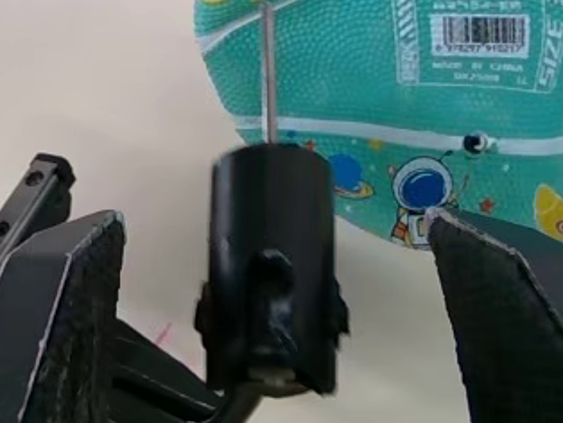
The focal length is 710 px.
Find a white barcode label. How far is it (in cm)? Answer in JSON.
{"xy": [479, 36], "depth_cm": 20.8}
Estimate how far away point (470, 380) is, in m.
0.094
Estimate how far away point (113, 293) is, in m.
0.114
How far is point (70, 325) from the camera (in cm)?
7.5
